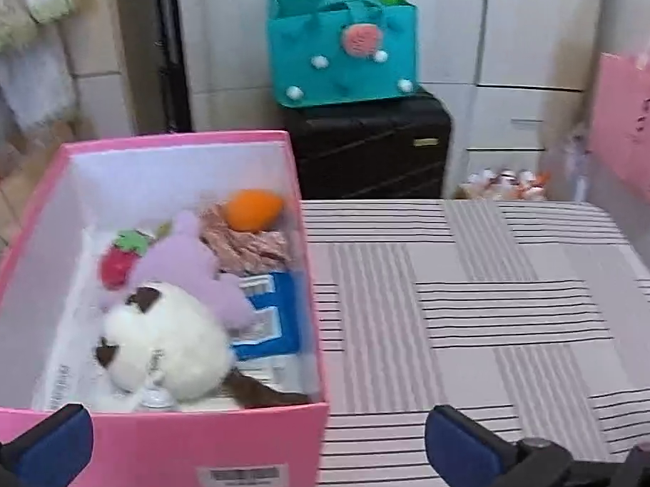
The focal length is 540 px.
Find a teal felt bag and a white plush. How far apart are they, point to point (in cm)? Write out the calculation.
Teal felt bag: pixel (343, 48), depth ~ 94.6 cm
White plush: pixel (177, 327), depth ~ 32.7 cm
Difference across the image ~ 53.3 cm
Depth difference = 94.6 - 32.7 = 61.9 cm
Total distance = sqrt(difference across the image**2 + depth difference**2) = sqrt(53.3**2 + 61.9**2) = 81.7 cm
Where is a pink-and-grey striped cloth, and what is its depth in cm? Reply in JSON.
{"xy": [526, 318], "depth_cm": 43.0}
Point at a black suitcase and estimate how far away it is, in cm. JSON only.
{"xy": [379, 150], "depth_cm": 105.1}
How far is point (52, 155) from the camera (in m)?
1.15
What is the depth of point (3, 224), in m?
1.08
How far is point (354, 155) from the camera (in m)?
1.05
